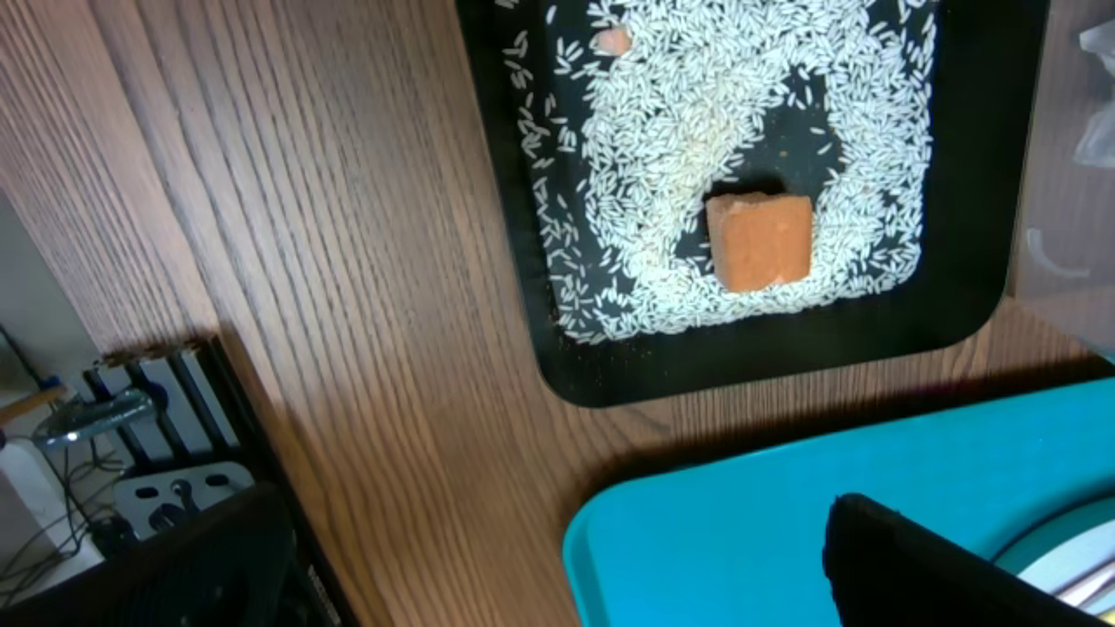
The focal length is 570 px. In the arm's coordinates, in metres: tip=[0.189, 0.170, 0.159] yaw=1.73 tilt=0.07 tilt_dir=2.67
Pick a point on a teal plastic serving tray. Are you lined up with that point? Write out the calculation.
Teal plastic serving tray: at (694, 540)
Where the gripper would land: (542, 245)
Gap right in the image ≈ 0.085 m
Gap up in the image ≈ -0.175 m
Image right, in the arm's axes = (cos(yaw), sin(yaw)) = (cos(1.73), sin(1.73)) = (-0.159, 0.987)
Image up, in the arm's axes = (-sin(yaw), cos(yaw)) = (-0.987, -0.159)
Move = gap right · image right + gap up · image up = 0.085 · (-0.159, 0.987) + (-0.175) · (-0.987, -0.159) = (0.159, 0.112) m
Goal = tip + move = (0.189, 0.170) + (0.159, 0.112) = (0.348, 0.282) m
Length of the move = √(0.159² + 0.112²) = 0.194 m
Lined up (within 0.02 m)? 0.194 ≥ 0.02, so no
